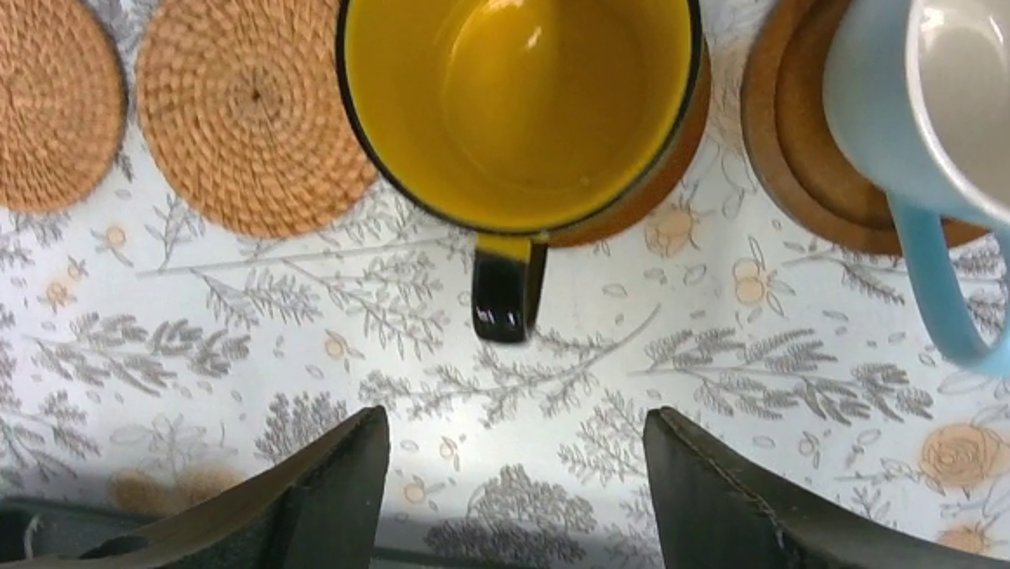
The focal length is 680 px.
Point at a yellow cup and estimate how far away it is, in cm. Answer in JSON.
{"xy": [518, 56], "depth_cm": 23.9}
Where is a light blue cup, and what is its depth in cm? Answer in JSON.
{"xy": [948, 65], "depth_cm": 21.8}
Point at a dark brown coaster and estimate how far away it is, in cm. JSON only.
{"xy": [804, 173], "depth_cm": 23.6}
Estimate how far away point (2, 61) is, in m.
0.273
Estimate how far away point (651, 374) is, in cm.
27.0
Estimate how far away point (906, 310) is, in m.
0.250
